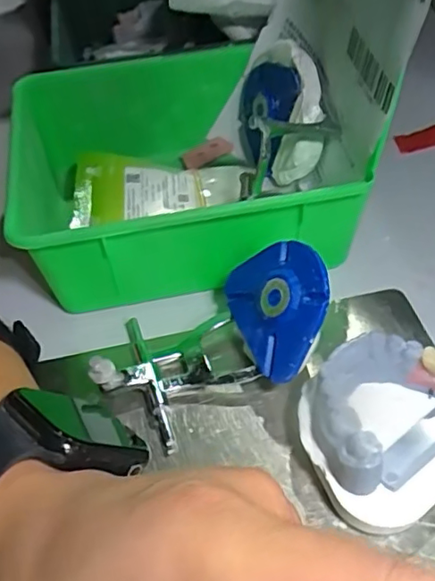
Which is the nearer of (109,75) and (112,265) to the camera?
(112,265)

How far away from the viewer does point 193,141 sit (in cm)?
40.8

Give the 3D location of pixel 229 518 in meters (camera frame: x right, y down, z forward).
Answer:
(0.002, 0.045, 0.113)

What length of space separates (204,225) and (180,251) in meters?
0.021

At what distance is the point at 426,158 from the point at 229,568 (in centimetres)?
34.0

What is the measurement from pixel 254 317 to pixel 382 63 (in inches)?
4.83

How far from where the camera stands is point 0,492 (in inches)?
6.46

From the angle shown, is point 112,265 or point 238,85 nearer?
point 112,265

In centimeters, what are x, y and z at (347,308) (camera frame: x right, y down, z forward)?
(6.8, 1.0, 30.7)

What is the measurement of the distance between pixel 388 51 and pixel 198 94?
0.492ft

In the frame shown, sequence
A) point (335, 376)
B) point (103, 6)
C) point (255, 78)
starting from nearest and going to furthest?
point (335, 376), point (255, 78), point (103, 6)

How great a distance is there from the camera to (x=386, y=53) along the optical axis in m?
0.255

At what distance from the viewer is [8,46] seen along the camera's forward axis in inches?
22.60

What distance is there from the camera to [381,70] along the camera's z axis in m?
0.260

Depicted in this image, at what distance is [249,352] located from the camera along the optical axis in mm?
288

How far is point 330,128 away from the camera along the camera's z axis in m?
0.308

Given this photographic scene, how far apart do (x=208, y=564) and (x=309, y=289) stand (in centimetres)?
15.5

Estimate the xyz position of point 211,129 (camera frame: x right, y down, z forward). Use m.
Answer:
(-0.004, -0.105, 0.395)

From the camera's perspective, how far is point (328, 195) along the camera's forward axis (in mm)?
274

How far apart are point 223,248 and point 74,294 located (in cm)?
8.2

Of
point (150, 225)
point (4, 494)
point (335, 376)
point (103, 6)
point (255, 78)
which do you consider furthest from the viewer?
point (103, 6)

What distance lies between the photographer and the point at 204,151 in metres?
0.390
